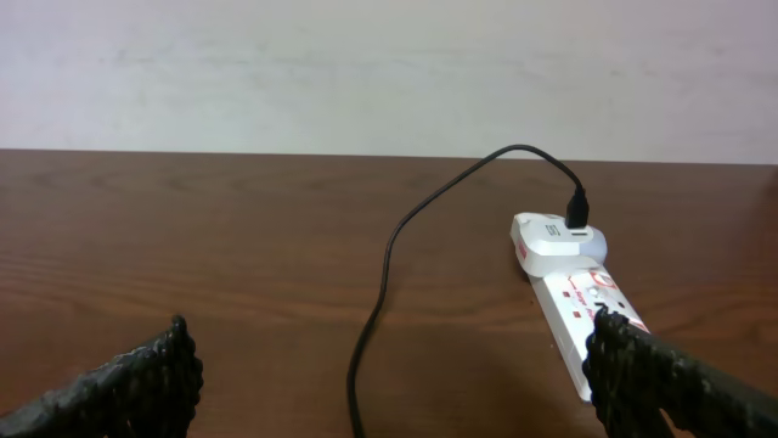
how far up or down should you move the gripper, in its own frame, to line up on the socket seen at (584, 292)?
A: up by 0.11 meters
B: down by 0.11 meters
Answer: B
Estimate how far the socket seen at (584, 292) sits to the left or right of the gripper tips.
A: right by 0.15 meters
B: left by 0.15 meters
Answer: A
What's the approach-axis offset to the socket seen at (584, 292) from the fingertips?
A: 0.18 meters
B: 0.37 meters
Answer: A
